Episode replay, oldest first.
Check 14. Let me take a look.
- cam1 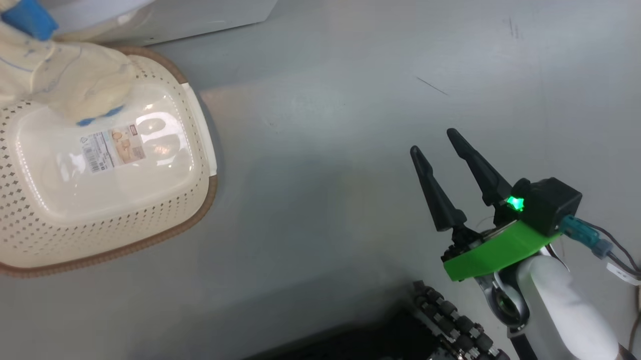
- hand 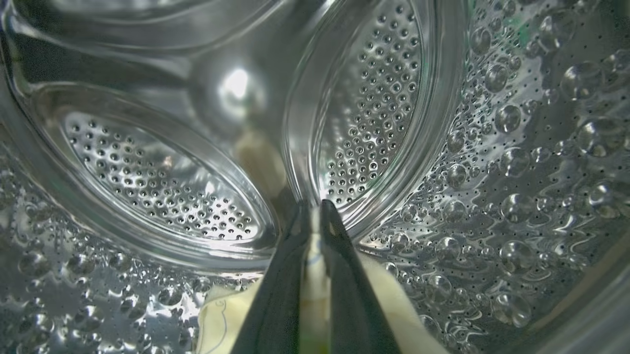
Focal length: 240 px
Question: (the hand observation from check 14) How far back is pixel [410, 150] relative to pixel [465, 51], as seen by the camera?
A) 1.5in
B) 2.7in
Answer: B

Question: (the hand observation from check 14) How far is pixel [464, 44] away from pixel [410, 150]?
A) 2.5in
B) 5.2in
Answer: B

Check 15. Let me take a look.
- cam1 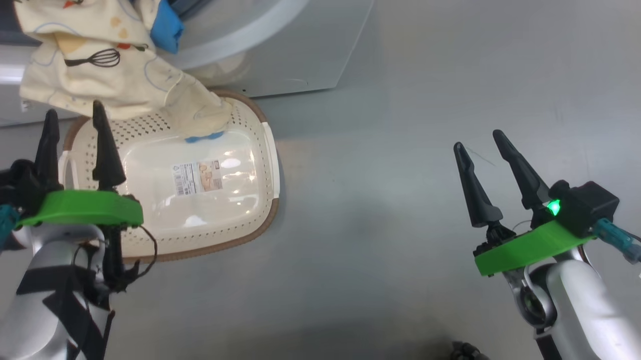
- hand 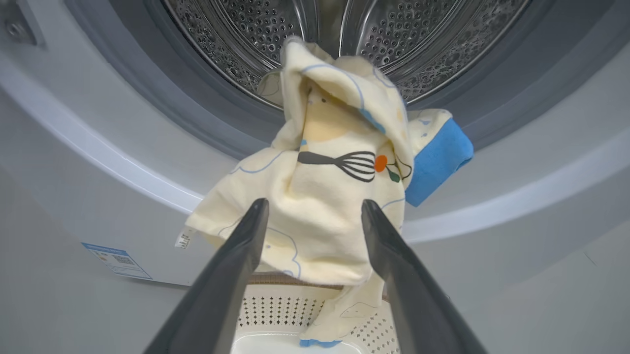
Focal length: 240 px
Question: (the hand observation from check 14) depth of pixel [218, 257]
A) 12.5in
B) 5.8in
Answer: A

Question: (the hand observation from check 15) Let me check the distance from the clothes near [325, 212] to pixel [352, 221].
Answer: 0.7in

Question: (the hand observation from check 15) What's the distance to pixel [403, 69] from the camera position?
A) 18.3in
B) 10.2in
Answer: A

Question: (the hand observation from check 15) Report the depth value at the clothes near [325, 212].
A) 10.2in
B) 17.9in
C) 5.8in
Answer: C

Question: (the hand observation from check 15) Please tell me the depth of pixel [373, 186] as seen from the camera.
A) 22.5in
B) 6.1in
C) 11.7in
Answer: B

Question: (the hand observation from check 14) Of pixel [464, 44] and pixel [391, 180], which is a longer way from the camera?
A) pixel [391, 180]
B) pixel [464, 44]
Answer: A

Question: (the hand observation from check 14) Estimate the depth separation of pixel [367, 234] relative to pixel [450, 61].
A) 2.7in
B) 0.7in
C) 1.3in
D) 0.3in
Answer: A

